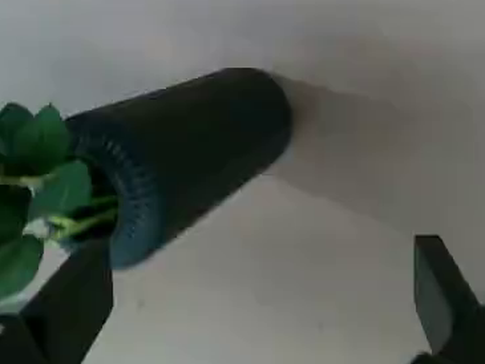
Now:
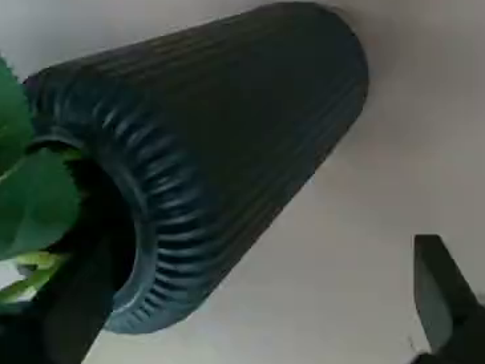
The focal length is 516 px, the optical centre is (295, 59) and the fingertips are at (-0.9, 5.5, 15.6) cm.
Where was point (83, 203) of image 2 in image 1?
[93, 191]
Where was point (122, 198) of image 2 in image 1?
[114, 189]
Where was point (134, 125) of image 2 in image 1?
[123, 147]
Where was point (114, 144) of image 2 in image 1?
[111, 158]
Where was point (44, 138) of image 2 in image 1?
[73, 154]
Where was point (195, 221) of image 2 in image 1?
[154, 205]
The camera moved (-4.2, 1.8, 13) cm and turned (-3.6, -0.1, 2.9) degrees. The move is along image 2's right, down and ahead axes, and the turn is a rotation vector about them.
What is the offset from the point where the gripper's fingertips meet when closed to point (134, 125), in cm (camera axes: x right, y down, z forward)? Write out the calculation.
In image 1: (123, 147)
Lens distortion: small
With the camera's turn undone = (123, 147) rotated by (3.6, 0.1, -2.9) degrees = (129, 122)
Shift in x = 129 - 134 = -5 px, too small to triangulate
Estimated depth ≈ 14.5 cm
Right of the camera = (x - centre x) * depth / focal length = (134 - 295) * 14.5 / 516 = -4.5 cm
Down from the camera = (y - centre y) * depth / focal length = (125 - 59) * 14.5 / 516 = 1.9 cm
Offset = (right, down, depth) - fingertips = (-4.5, 1.9, 14.5) - (-0.9, 5.5, 15.6) = (-3.6, -3.6, -1.1) cm
If I closed now, would that point be between the fingertips? no
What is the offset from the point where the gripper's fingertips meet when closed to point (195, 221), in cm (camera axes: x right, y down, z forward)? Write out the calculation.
In image 1: (154, 205)
Lens distortion: small
With the camera's turn undone = (154, 205) rotated by (3.6, 0.1, -2.9) degrees = (164, 177)
Shift in y = 177 - 221 = -44 px
Pixels from centre = 177 - 59 = 118 px
Depth = (focal length * move down - pixels from centre * move ahead) / shift = (516 * 1.8 - 118 * 13) / (-44) = (928.8 - 1534) / (-44) = -605.2 / (-44) = 13.8 cm
Right of the camera = (x - centre x) * depth / focal length = (195 - 295) * 13.8 / 516 = -2.7 cm
Down from the camera = (y - centre y) * depth / focal length = (221 - 59) * 13.8 / 516 = 4.3 cm
Offset = (right, down, depth) - fingertips = (-2.7, 4.3, 13.8) - (-0.9, 5.5, 15.6) = (-1.8, -1.2, -1.8) cm
If I closed now, would that point be between the fingertips? maybe
